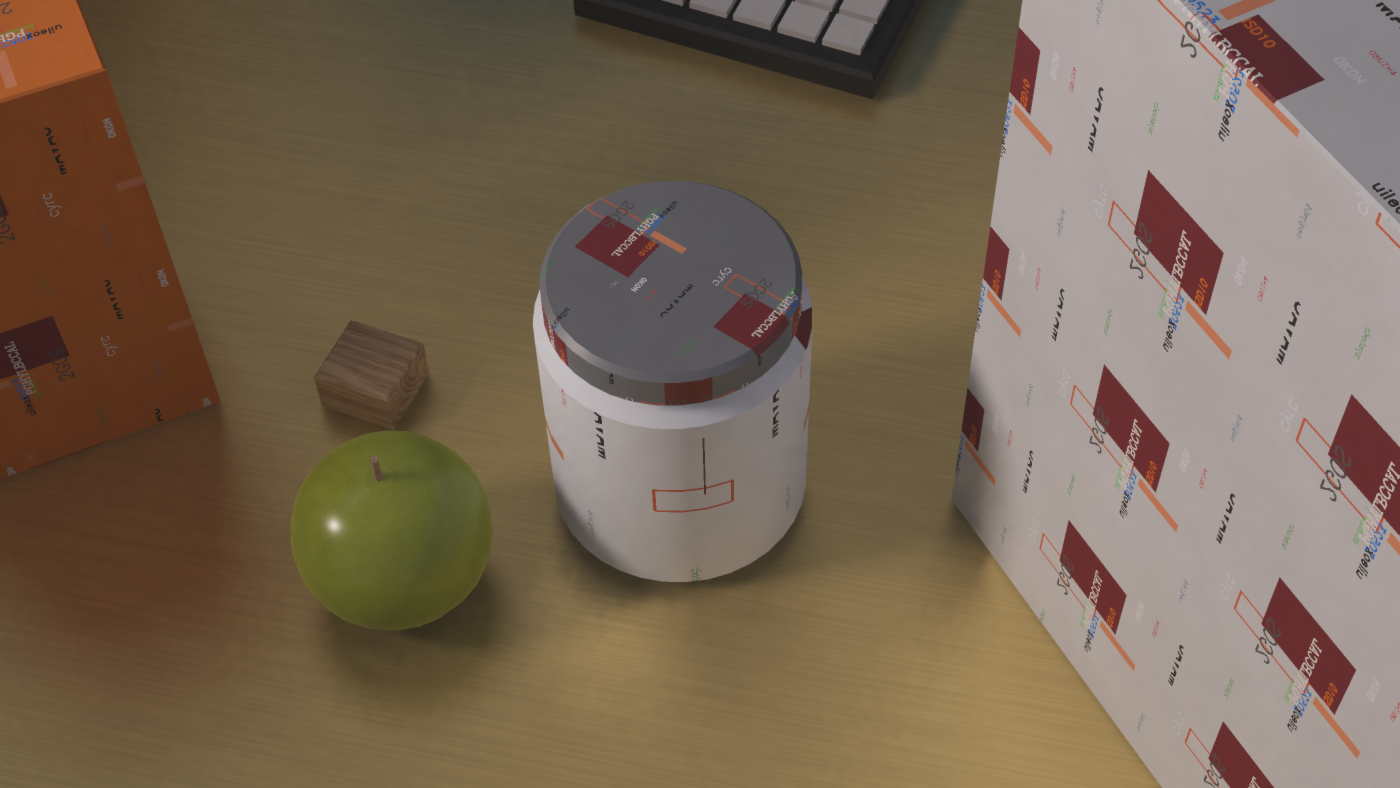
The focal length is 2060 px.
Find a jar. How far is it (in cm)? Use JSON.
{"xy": [675, 379], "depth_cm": 59.5}
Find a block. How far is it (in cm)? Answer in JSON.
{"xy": [372, 374], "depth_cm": 71.5}
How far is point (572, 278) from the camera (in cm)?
61.7
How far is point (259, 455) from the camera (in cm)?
71.8
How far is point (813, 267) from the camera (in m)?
0.76
